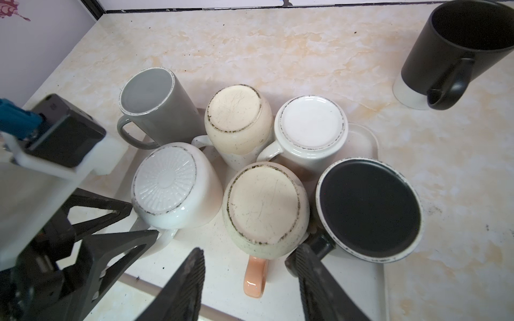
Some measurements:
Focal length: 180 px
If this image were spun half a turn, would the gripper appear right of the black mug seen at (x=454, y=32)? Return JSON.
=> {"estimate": "yes"}
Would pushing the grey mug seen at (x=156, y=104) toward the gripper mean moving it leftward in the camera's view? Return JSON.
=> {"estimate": "no"}
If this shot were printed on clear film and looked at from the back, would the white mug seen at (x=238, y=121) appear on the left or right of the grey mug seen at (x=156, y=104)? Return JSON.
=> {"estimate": "left"}
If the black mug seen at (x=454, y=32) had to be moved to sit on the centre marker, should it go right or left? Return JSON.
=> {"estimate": "left"}
